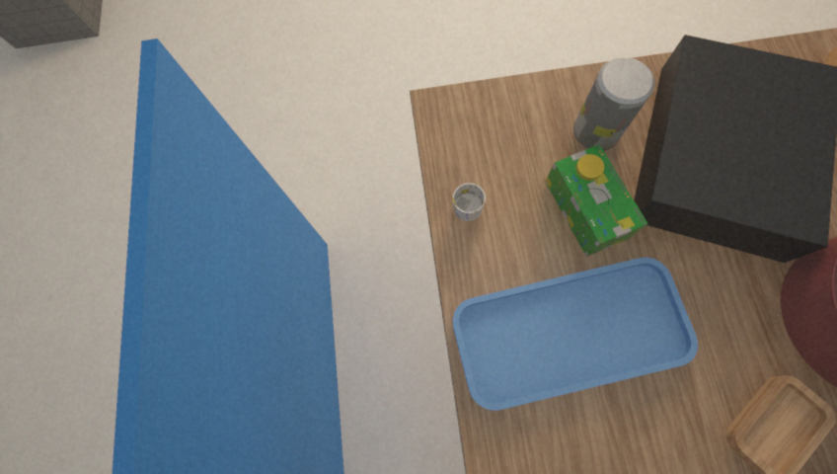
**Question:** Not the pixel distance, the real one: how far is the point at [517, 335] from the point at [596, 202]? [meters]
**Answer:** 0.191

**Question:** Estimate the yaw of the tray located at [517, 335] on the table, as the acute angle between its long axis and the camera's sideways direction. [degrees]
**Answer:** 13

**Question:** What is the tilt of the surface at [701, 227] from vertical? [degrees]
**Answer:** 0

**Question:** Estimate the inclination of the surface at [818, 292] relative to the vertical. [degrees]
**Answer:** 0

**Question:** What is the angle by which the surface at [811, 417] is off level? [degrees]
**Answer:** 1

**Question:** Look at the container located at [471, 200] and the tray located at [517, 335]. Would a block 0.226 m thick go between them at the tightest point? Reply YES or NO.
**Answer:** NO

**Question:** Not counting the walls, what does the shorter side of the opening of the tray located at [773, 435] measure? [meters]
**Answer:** 0.051

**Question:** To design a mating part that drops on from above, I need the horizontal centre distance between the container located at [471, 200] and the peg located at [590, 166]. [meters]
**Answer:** 0.153

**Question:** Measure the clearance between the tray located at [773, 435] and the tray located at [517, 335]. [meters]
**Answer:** 0.080

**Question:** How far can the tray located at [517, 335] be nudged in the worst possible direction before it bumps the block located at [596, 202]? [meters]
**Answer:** 0.021

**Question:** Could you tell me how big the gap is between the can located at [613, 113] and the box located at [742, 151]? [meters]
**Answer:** 0.036

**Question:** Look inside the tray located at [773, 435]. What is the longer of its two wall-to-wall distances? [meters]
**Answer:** 0.092

